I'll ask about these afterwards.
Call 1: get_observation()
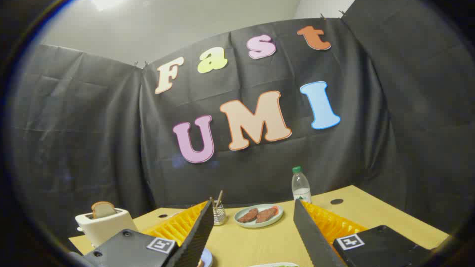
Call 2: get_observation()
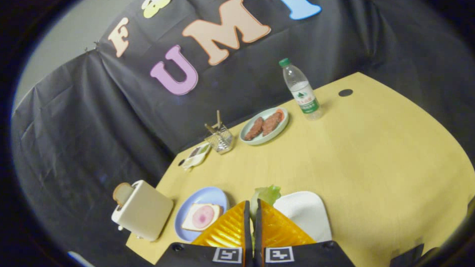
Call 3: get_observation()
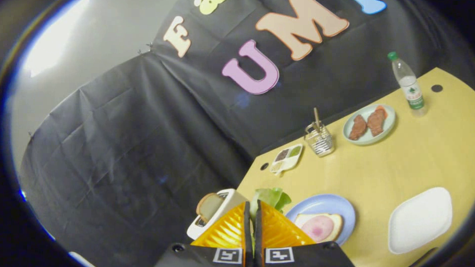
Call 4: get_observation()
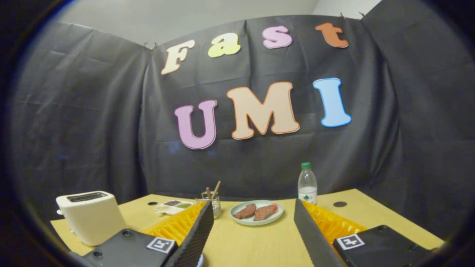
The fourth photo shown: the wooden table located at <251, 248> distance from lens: 14 inches.
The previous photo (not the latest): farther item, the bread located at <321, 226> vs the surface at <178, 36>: The surface at <178, 36>.
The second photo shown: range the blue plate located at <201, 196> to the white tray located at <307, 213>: 13 inches.
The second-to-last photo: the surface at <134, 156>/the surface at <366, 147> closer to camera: The surface at <366, 147>.
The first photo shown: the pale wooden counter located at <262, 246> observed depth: 15 inches.
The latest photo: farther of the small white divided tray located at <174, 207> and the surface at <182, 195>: The surface at <182, 195>.
